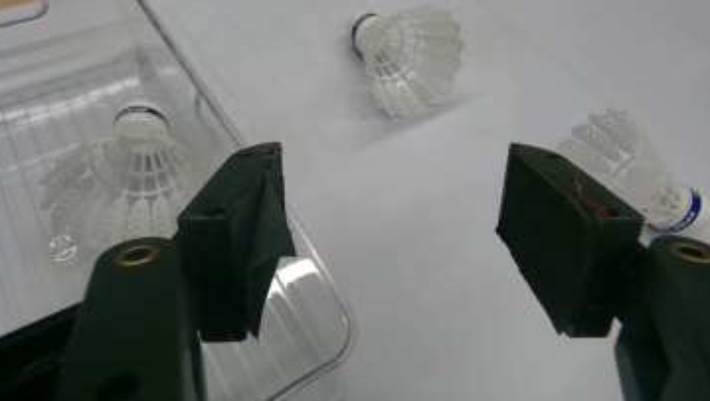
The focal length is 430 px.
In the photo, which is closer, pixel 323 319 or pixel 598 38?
pixel 323 319

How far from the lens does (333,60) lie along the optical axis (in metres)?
0.287

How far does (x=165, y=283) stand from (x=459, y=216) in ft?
0.580

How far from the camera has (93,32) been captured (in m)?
0.290

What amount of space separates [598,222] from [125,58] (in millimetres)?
293

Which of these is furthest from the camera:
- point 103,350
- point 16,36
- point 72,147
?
point 16,36

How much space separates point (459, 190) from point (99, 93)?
218mm

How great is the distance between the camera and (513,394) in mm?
175

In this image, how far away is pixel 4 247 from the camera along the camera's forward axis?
20.1 centimetres

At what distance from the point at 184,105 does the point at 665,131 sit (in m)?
0.301

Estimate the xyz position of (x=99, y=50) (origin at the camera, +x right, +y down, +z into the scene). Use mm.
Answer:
(-164, -97, 280)

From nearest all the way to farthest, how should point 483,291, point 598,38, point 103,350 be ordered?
point 103,350
point 483,291
point 598,38

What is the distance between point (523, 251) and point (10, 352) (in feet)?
0.315

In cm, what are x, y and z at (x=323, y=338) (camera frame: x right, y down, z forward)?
(-1.3, 5.9, 18.4)

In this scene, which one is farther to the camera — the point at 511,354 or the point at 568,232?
the point at 511,354

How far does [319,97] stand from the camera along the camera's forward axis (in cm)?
26.7

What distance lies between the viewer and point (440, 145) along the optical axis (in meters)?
0.250

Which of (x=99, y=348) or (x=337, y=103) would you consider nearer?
(x=99, y=348)

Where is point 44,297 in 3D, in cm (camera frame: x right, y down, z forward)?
(-13.4, 4.2, 18.9)

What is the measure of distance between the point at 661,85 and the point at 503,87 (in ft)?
0.385

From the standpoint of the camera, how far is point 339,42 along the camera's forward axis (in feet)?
0.978

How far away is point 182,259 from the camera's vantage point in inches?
3.09

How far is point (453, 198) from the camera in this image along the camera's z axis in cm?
22.9
